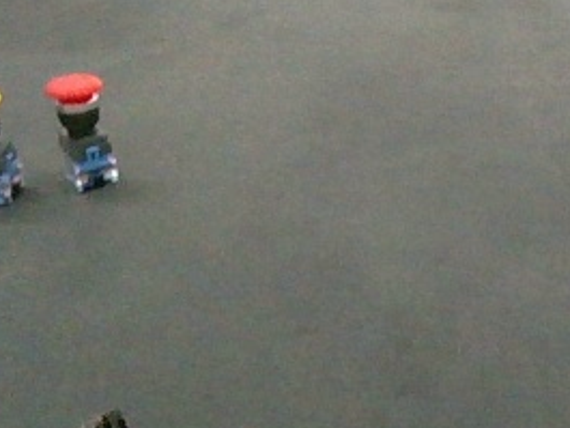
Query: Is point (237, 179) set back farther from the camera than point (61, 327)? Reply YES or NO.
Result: YES
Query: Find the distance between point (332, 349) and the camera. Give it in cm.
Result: roughly 46.9 centimeters
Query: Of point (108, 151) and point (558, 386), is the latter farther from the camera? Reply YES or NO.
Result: NO
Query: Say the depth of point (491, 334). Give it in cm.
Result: roughly 47.2 centimeters
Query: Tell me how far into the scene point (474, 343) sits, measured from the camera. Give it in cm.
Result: roughly 46.7 centimeters
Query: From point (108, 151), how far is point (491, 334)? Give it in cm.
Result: roughly 31.8 centimeters
